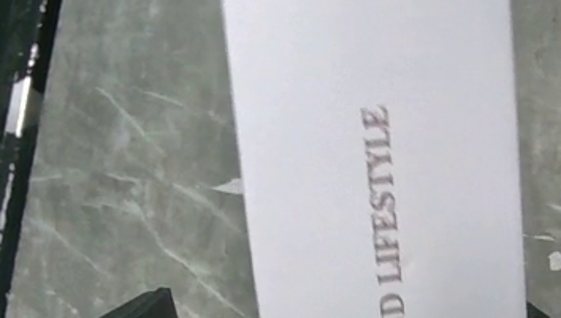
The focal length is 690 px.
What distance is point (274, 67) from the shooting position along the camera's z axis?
0.10 meters

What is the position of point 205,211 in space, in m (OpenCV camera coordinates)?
(-0.033, 0.024, 0.318)

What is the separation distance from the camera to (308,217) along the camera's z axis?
10.0cm

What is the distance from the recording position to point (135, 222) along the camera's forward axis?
0.33 m

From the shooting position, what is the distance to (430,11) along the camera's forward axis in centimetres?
9.9

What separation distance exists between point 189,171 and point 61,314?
0.312ft

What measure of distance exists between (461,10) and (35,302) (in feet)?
0.98

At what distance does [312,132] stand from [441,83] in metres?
0.02

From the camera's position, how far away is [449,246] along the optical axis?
100mm

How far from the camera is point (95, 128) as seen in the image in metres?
0.35

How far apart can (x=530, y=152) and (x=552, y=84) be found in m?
0.03

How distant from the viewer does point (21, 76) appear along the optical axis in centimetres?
36.8

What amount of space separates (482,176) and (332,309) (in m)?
0.03

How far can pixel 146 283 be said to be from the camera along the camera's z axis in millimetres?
324

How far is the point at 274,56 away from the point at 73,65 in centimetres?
28.0

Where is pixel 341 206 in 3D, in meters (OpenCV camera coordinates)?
(0.009, 0.007, 0.099)

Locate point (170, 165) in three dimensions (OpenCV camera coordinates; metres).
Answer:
(-0.050, 0.004, 0.329)

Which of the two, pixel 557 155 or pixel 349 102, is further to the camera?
pixel 557 155

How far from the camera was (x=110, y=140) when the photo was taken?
344 mm

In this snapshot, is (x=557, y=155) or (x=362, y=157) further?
(x=557, y=155)
